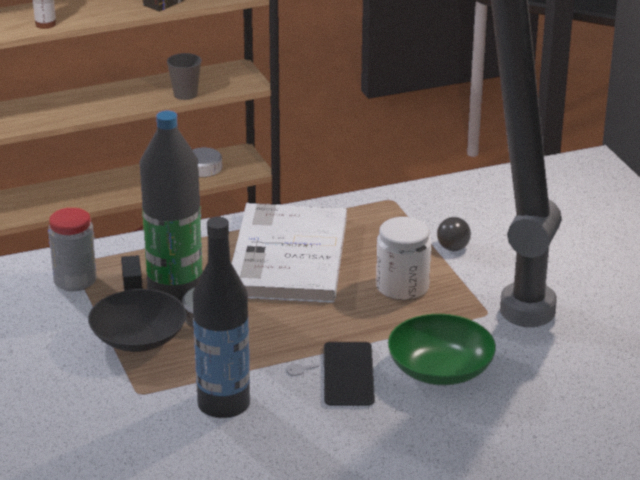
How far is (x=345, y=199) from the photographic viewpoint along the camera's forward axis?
9.498 feet

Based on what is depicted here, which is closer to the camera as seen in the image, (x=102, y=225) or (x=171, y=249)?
(x=171, y=249)

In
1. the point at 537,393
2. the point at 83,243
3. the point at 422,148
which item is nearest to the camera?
the point at 537,393

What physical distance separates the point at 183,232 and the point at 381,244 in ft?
1.003

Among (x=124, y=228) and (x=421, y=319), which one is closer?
(x=421, y=319)

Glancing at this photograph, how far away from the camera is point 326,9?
518.4cm

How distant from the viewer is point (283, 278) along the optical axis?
2642 mm

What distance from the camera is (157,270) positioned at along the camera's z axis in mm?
2590

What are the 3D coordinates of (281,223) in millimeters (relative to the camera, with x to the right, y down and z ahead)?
(-63, -27, 2781)

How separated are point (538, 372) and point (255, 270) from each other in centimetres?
48.3

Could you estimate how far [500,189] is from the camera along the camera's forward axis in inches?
115.17

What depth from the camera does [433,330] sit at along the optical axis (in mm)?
2530

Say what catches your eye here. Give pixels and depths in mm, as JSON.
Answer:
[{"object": "jar", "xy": [72, 249], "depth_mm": 2604}]

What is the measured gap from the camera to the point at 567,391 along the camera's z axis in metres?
2.438

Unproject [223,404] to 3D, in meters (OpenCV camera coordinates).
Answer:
(-0.135, 0.231, 2.369)

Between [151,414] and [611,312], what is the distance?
735 millimetres

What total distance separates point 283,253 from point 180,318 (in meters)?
0.241

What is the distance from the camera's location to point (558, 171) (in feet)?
9.774
